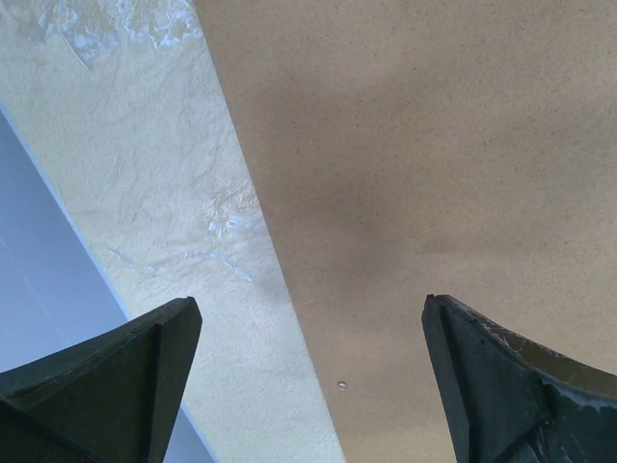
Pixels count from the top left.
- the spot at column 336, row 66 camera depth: 154 millimeters.
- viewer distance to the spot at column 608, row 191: 146 millimeters.
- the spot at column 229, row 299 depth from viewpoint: 209 millimeters.
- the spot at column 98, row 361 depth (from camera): 89 millimeters.
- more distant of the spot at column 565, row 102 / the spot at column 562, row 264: The spot at column 562, row 264.
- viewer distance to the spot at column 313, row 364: 212 millimeters.
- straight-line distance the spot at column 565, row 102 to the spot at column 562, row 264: 64 millimeters.
